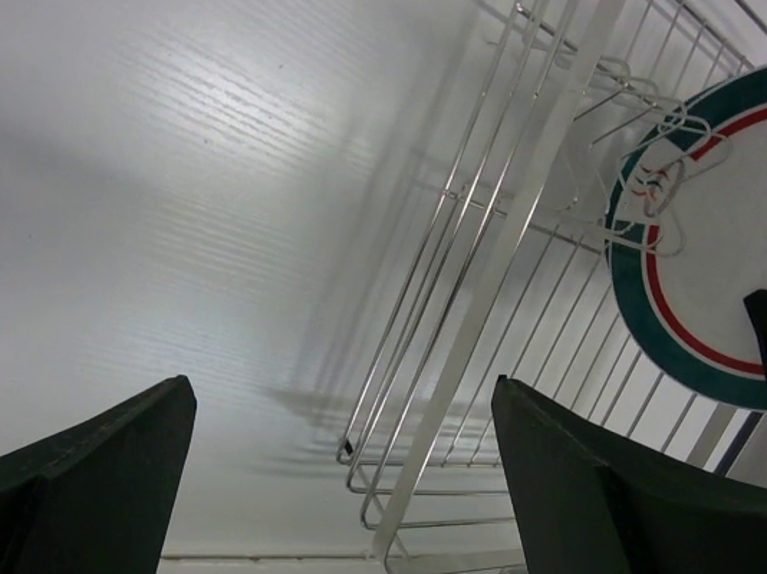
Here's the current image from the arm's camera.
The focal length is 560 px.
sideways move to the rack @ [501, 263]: right: 2.8 inches
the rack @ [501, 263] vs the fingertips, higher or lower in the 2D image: higher
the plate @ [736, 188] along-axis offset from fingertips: 8.1 inches
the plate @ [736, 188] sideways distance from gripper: right: 9.6 inches
